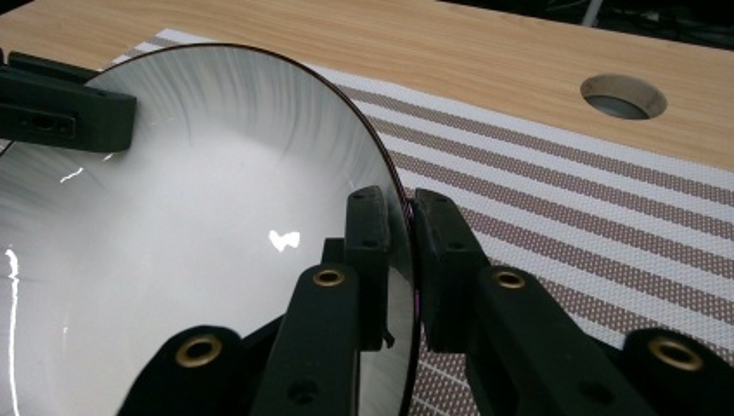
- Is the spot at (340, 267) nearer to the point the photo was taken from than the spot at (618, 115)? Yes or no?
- yes
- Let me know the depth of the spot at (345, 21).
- ~323 millimeters
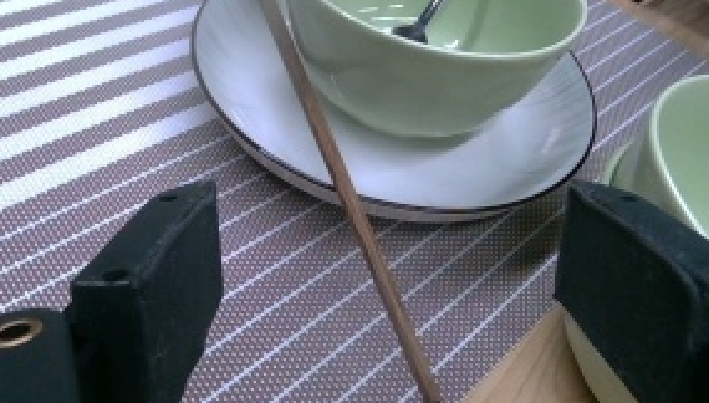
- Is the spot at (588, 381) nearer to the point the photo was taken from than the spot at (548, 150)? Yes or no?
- yes
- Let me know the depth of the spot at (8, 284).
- ~174 millimeters
